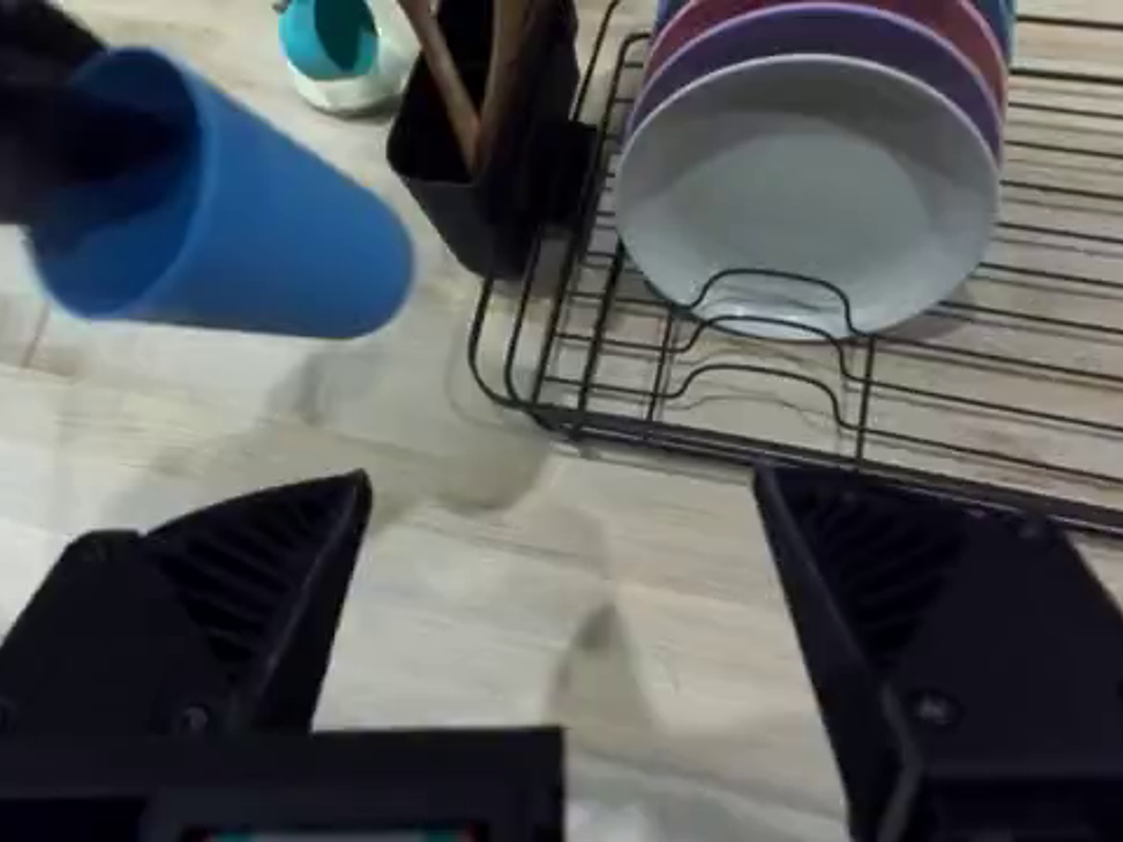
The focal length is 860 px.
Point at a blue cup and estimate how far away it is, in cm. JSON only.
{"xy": [225, 237], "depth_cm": 22.0}
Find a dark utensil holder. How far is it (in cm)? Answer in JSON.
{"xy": [485, 206], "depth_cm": 40.9}
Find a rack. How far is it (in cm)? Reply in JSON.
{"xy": [1068, 398], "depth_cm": 45.1}
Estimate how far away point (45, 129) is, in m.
0.21
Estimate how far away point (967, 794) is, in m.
0.10
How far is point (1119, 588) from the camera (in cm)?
41.9
